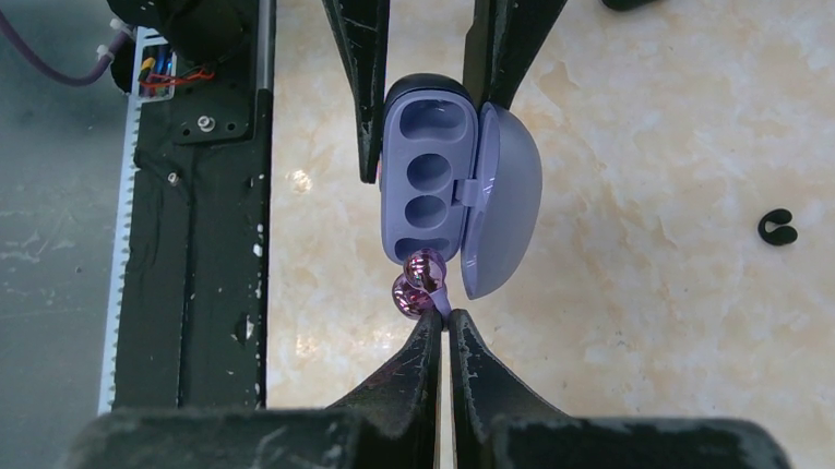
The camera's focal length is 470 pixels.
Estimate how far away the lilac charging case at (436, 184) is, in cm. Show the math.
True span ~ 4.7 cm
Endpoints: (380, 180), (540, 193)
Span in pixels = sqrt((540 - 380)**2 + (193 - 180)**2) = 161 px
Depth = focal length * true span / span in pixels = 470 * 4.7 / 161 = 13.7 cm
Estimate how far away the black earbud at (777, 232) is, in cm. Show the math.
True span ~ 2.5 cm
Endpoints: (771, 211), (781, 245)
Span in pixels = sqrt((781 - 771)**2 + (245 - 211)**2) = 35 px
Depth = focal length * true span / span in pixels = 470 * 2.5 / 35 = 33.6 cm
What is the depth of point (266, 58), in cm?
41.9
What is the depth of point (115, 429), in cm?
3.3
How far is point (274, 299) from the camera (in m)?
0.369
